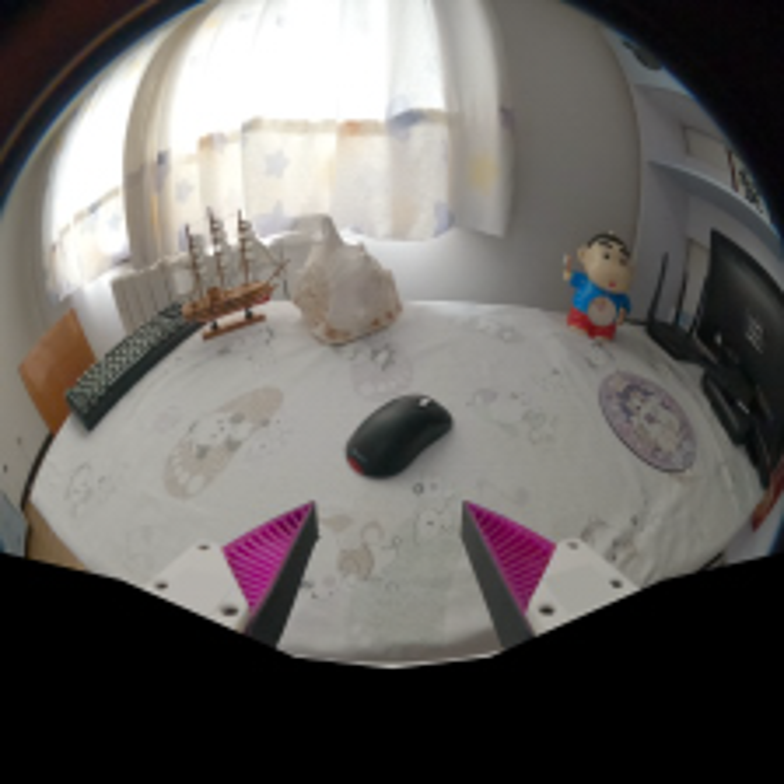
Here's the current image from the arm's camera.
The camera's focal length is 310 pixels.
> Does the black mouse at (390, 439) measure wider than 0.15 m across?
No
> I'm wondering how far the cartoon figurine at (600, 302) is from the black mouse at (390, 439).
About 0.500 m
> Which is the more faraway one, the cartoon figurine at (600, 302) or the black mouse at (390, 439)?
The cartoon figurine
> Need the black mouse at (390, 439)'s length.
About 0.109 m
